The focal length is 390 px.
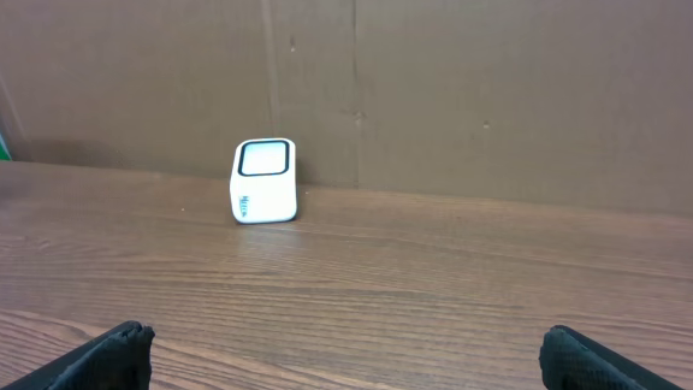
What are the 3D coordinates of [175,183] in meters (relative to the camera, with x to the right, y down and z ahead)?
(-0.309, -0.020, 0.710)

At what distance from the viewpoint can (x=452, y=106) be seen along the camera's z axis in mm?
566

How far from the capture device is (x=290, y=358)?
12.99 inches

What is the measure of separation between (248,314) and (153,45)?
1.731 ft

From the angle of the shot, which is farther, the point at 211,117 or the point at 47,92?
the point at 47,92

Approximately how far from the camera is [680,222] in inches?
20.54

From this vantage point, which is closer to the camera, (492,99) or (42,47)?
(492,99)

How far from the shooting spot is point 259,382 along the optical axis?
1.014 feet

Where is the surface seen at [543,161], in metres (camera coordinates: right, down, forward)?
(0.287, -0.048, 0.561)

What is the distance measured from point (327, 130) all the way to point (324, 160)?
2.09 inches

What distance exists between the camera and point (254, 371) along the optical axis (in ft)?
1.048

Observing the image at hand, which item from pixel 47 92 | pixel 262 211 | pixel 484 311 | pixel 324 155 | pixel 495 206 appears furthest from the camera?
pixel 47 92

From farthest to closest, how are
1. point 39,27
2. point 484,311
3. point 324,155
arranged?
1. point 39,27
2. point 324,155
3. point 484,311

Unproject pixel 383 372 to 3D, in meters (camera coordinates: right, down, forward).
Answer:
(0.030, 0.144, 0.313)

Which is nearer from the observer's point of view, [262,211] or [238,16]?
[262,211]

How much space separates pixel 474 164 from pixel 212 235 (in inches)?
15.55

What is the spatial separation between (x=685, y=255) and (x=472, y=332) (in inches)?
12.10

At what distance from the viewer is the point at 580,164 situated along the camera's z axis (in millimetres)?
547

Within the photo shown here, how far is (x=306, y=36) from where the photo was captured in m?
0.589

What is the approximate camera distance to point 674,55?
1.524 feet

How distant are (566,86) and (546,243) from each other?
0.213 m

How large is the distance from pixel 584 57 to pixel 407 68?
0.229m

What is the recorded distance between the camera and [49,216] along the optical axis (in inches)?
23.55
